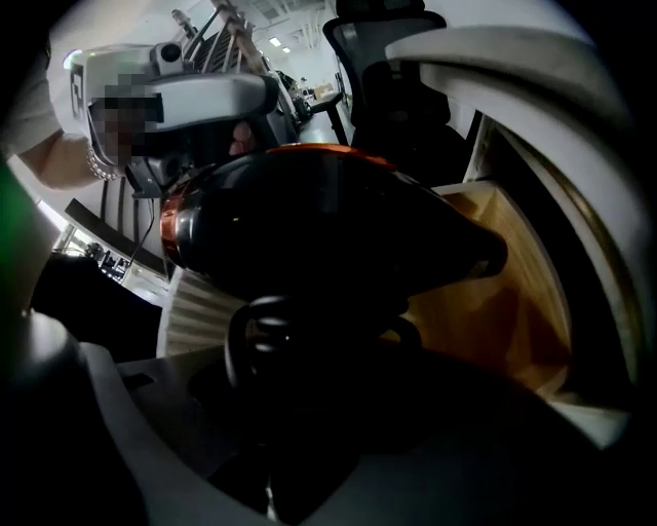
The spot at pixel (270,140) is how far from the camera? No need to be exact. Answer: 137 cm
